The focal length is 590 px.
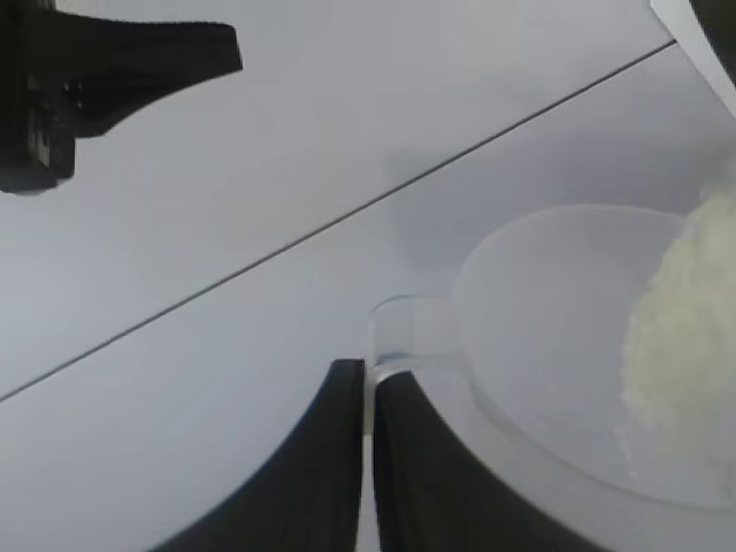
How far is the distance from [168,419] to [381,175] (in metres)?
0.261

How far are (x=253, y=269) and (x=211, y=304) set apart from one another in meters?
0.046

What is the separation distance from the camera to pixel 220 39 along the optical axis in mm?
211

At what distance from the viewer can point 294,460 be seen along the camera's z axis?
82 millimetres

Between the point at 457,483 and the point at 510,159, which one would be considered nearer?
the point at 457,483

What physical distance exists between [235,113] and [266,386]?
23.8 cm

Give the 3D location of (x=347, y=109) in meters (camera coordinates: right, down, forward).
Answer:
(-0.023, -0.128, 0.501)

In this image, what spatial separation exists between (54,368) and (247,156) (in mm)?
243

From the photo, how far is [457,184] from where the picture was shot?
46.2 cm

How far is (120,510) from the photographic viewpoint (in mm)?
479

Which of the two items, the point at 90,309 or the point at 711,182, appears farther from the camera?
the point at 90,309

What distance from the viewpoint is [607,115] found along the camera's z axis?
0.443m

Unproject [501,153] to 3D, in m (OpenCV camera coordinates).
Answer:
(0.098, -0.083, 0.459)

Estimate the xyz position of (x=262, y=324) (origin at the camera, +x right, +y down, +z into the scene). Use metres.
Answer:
(-0.090, 0.051, 0.477)

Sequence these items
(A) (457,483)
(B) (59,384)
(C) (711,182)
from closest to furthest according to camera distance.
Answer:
1. (A) (457,483)
2. (C) (711,182)
3. (B) (59,384)

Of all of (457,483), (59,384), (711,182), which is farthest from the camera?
(59,384)

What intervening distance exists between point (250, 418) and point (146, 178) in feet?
0.745

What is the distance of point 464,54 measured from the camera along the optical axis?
48.6 centimetres

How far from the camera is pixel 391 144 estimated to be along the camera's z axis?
1.593 ft

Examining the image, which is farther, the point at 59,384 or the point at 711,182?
the point at 59,384

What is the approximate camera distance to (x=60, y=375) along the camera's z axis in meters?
0.506

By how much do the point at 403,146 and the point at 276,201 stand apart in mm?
114

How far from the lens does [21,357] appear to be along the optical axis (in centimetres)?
51.5
